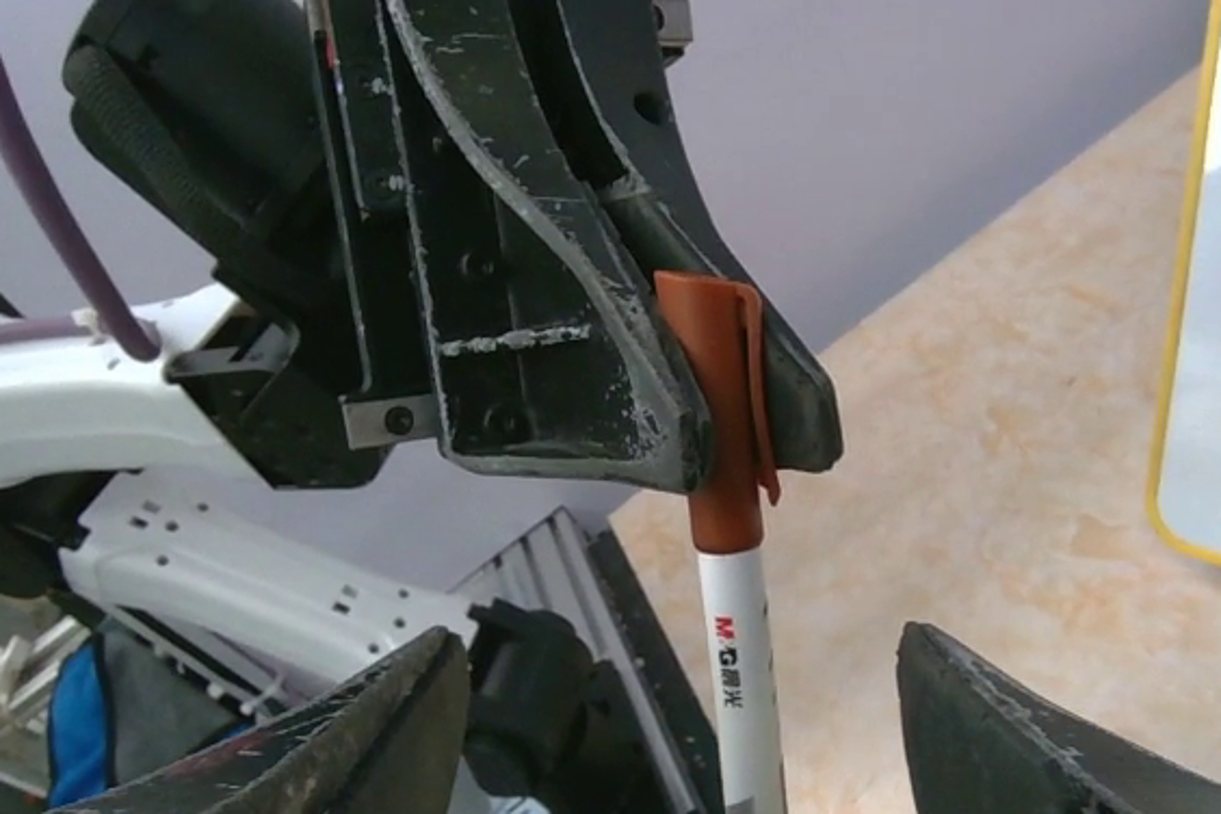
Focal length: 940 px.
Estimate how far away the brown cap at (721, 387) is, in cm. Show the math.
Physical size: about 4.0 cm
Edge pixels: (705, 276), (746, 547)
Apparent size = sqrt((746 - 705)^2 + (547 - 276)^2) = 274 px
Depth = focal length * physical size / apparent size = 940 * 4.0 / 274 = 13.7 cm
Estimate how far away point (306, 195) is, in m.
0.243
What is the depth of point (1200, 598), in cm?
46.1
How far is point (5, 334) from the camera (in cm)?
37.0
